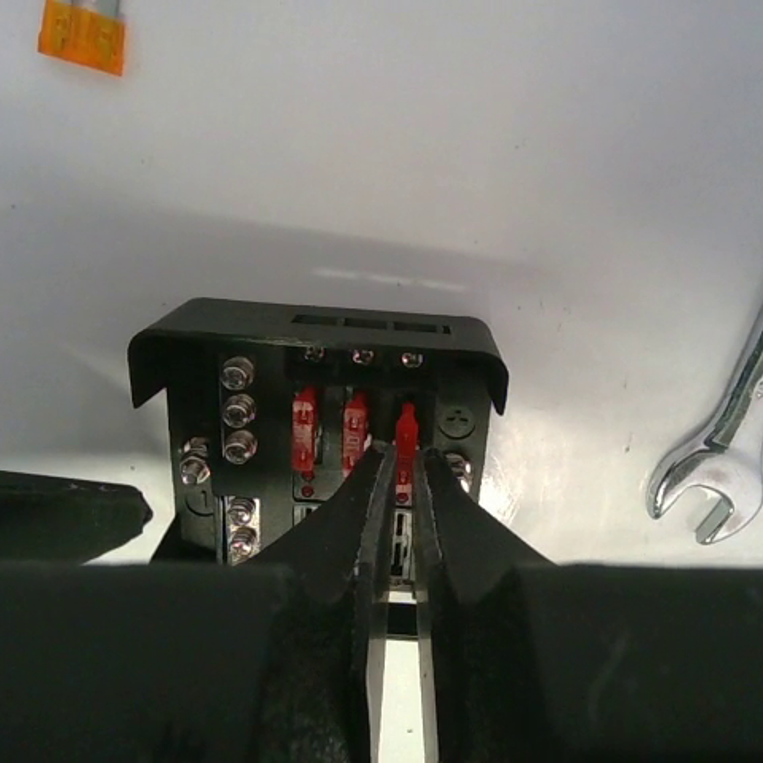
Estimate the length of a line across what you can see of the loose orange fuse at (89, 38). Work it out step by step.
Physical span ≈ 2.0 cm
Endpoints: (38, 38), (126, 38)
Span in the image = 126 - 38 = 88 px
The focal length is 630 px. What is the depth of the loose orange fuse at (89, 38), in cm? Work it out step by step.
Depth = focal length * physical span / span in the image = 630 * 2.0 / 88 = 14.3 cm
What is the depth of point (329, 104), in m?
0.152
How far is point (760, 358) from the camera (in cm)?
17.3
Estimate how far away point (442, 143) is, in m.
0.155
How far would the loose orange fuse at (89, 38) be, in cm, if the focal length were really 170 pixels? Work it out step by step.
Depth = focal length * physical span / span in the image = 170 * 2.0 / 88 = 3.9 cm
